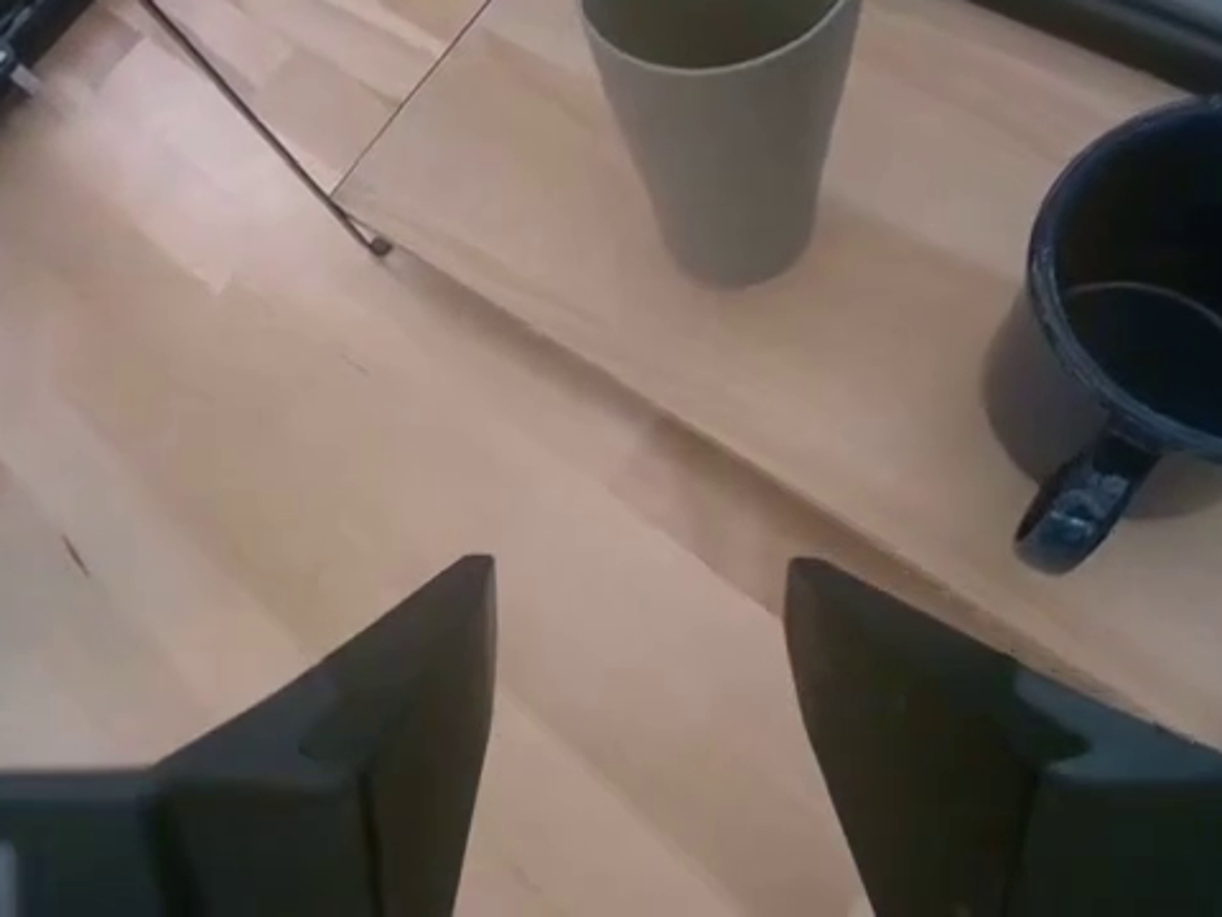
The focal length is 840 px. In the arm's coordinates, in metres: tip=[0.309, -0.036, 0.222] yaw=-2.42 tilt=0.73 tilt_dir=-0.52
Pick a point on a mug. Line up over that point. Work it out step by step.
Mug: at (1207, 284)
Spot straight below the gripper: (777, 695)
Offset right in the picture ~ 0.154 m
Offset up in the picture ~ 0.128 m
Picture right, in the arm's axes = (cos(yaw), sin(yaw)) = (cos(-2.42), sin(-2.42)) = (-0.751, -0.661)
Picture up, in the arm's axes = (-sin(yaw), cos(yaw)) = (0.661, -0.751)
Move = offset right * picture right + offset up * picture up = 0.154 * (-0.751, -0.661) + 0.128 * (0.661, -0.751) = (-0.031, -0.198) m
New position = tip + move = (0.309, -0.036) + (-0.031, -0.198) = (0.278, -0.234) m
Length of the move = sqrt((-0.031)**2 + (-0.198)**2) = 0.200 m
Lined up already (within 0.02 m)? 0.200 >= 0.02, so no
